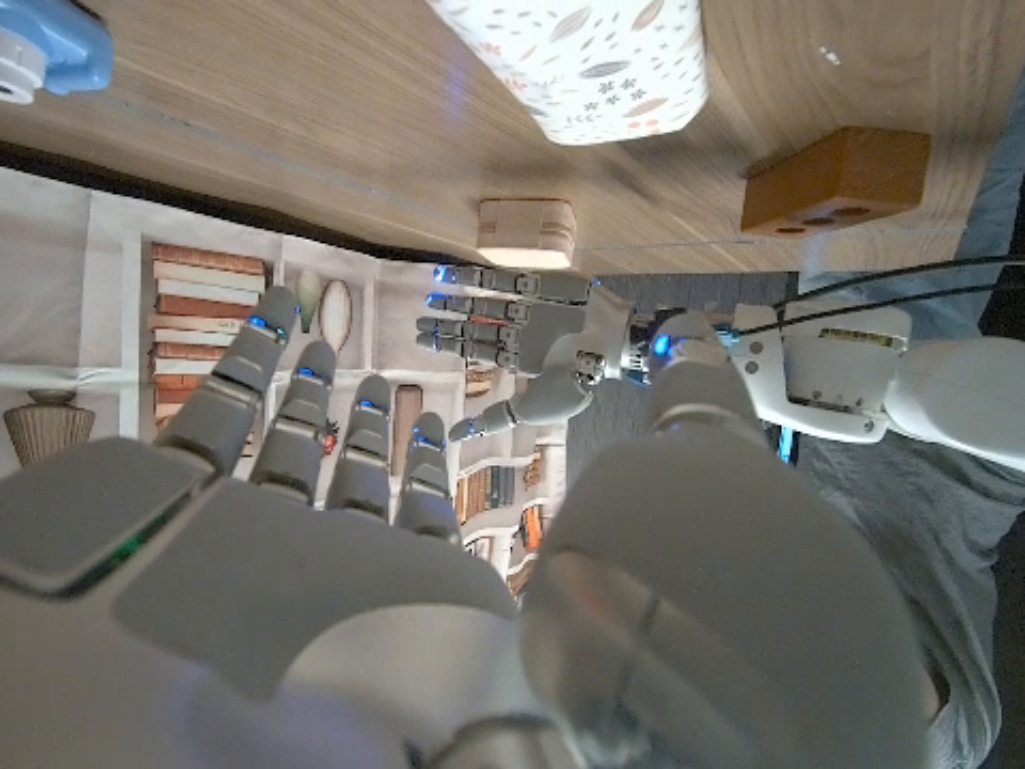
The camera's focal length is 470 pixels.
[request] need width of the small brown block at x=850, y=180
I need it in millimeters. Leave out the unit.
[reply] 54
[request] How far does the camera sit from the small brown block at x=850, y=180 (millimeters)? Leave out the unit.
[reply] 284
